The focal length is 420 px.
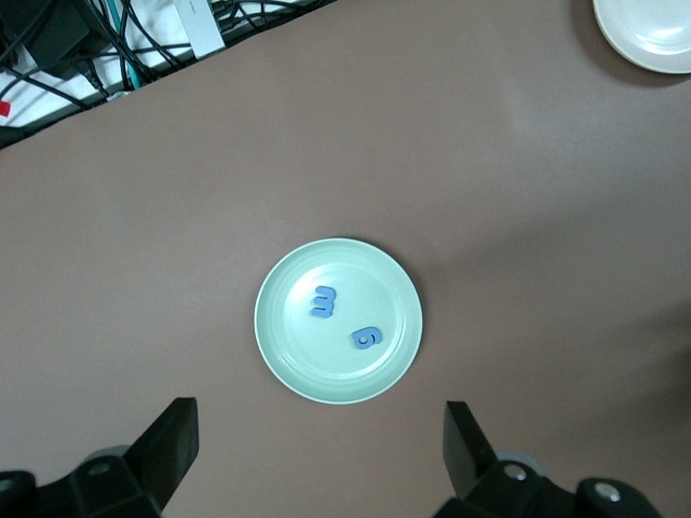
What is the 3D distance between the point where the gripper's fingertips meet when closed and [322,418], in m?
0.391

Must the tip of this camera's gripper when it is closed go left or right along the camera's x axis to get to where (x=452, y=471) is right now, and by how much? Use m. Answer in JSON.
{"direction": "right", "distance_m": 0.045}

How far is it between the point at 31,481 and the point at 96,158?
1.717 ft

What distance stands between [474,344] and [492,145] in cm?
24.3

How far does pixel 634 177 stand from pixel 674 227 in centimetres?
7.7

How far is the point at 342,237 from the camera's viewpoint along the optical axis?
1.690ft

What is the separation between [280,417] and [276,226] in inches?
9.57

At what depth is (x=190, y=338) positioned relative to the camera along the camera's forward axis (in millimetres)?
532

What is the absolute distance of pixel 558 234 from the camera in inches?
19.78

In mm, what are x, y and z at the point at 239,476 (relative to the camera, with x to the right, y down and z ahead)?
(-143, 277, 541)

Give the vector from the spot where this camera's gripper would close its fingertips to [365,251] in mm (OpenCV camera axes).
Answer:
(30, -76, 331)

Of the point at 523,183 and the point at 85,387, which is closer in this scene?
the point at 523,183

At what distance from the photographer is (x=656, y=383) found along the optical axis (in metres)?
0.508

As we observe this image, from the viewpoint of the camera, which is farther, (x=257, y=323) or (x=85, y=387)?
(x=85, y=387)

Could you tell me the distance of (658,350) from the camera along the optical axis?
0.506 m

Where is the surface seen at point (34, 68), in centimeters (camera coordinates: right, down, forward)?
(-38.6, -24.0, 51.0)

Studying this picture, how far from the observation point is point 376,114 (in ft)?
1.654

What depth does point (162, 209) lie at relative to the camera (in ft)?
1.720

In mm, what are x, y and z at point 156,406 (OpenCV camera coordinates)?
(-251, 186, 541)

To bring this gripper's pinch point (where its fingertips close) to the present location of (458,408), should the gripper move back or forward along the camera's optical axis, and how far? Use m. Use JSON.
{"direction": "back", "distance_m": 0.023}

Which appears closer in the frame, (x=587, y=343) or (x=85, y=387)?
(x=587, y=343)

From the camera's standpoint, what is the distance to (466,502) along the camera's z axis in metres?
0.088

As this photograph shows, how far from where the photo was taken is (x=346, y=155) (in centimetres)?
50.9

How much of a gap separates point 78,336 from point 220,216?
0.810 ft

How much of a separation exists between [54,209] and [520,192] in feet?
1.919
